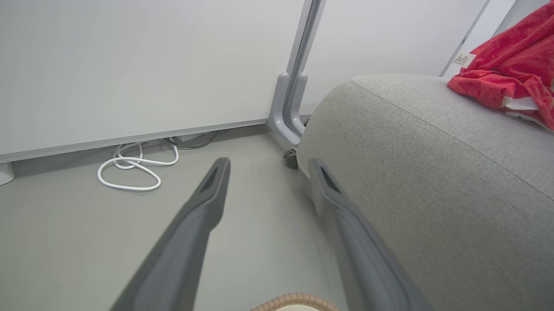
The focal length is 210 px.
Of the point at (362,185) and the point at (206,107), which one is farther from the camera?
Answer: point at (206,107)
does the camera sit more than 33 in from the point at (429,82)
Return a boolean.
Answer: False
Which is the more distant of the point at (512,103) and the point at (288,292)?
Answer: point at (288,292)
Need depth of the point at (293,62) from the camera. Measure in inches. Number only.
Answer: 25
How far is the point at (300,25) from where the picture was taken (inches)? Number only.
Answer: 22
